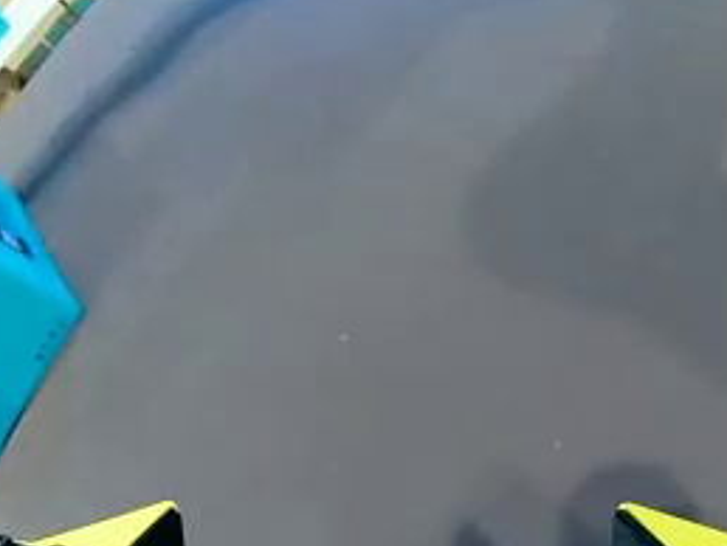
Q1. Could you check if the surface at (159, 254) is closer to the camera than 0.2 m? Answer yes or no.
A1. No.

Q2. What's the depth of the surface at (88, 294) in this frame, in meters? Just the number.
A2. 0.565

